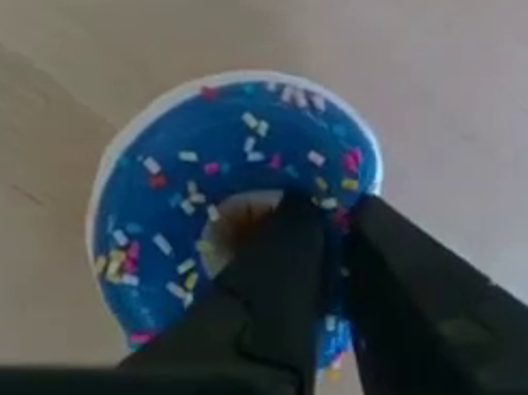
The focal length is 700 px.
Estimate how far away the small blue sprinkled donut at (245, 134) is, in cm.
10.2
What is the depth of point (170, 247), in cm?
10.0
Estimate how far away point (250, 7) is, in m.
0.12
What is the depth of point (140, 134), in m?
0.10
